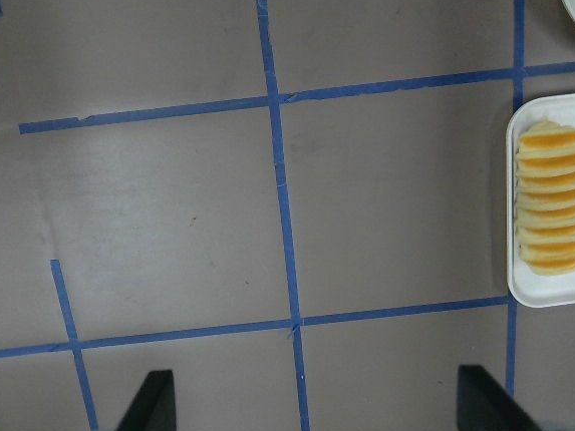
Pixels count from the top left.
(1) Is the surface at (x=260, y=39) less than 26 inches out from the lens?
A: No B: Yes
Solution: B: Yes
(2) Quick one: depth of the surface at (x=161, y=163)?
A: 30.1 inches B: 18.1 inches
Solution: B: 18.1 inches
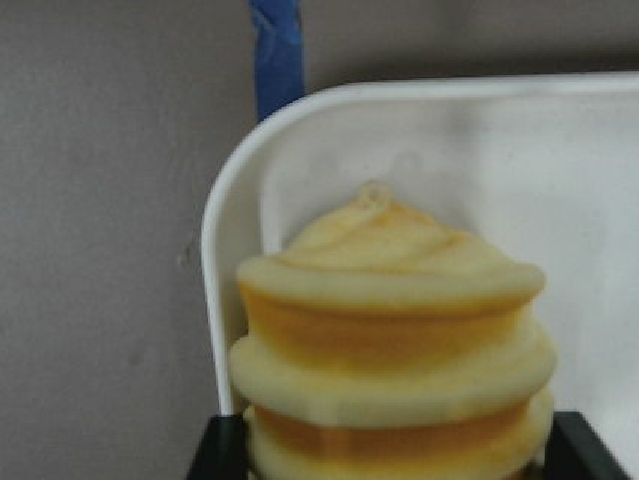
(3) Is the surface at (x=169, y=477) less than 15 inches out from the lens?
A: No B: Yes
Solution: B: Yes
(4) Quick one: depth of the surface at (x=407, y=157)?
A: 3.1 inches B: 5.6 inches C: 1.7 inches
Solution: B: 5.6 inches
